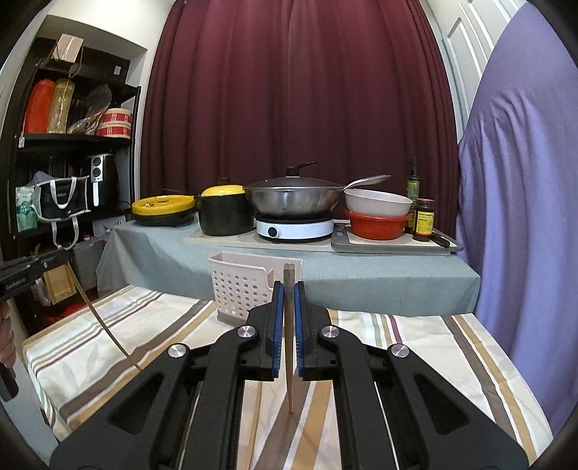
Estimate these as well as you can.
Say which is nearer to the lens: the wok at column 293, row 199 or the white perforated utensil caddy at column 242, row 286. the white perforated utensil caddy
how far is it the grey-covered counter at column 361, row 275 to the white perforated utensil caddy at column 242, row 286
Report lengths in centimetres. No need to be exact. 29 centimetres
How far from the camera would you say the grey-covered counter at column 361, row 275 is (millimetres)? 526 millimetres
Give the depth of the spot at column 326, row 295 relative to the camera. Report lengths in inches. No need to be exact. 22 inches
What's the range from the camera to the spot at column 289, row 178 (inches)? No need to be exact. 27 inches
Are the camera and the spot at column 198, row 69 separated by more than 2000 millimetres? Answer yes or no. no
